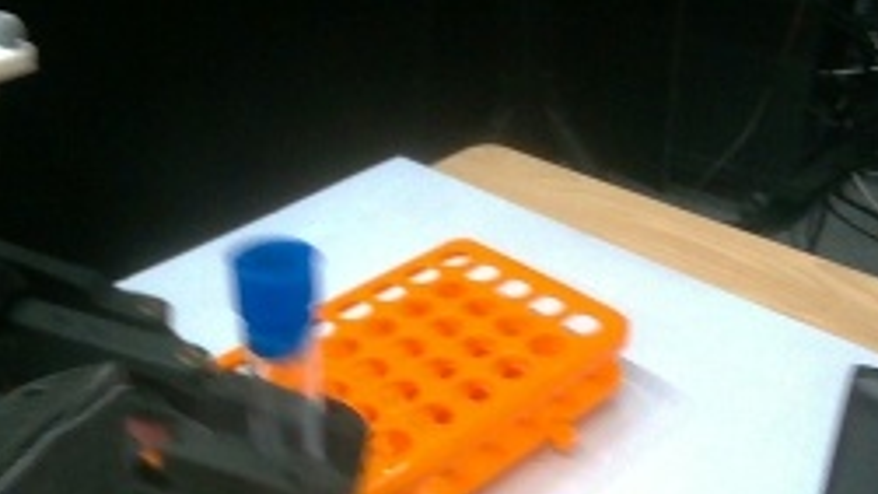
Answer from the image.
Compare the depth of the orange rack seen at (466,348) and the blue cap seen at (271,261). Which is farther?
The orange rack lies farther out.
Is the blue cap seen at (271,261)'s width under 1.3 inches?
Yes.
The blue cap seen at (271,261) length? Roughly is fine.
1 inch.
